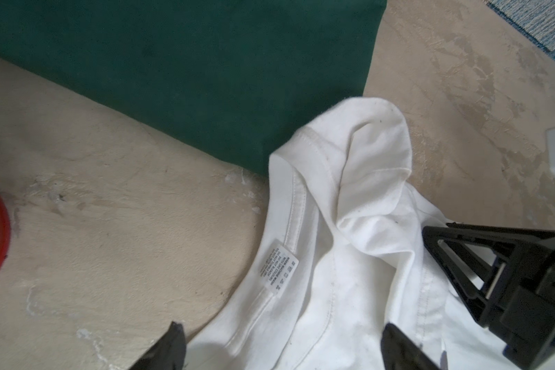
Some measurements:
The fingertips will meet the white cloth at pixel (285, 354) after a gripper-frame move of 0.3 centimetres to the right, 8.8 centimetres down and 4.7 centimetres forward.
